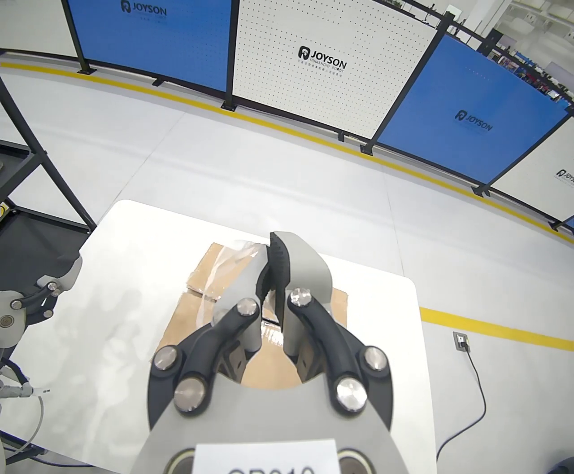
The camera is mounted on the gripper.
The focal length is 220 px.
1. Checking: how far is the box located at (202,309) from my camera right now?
Approx. 0.37 m
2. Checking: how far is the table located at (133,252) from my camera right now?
Approx. 0.57 m
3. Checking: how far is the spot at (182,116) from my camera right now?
Approx. 1.89 m
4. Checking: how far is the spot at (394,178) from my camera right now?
Approx. 2.14 m
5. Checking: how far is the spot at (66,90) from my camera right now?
Approx. 1.73 m
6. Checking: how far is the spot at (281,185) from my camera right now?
Approx. 1.72 m
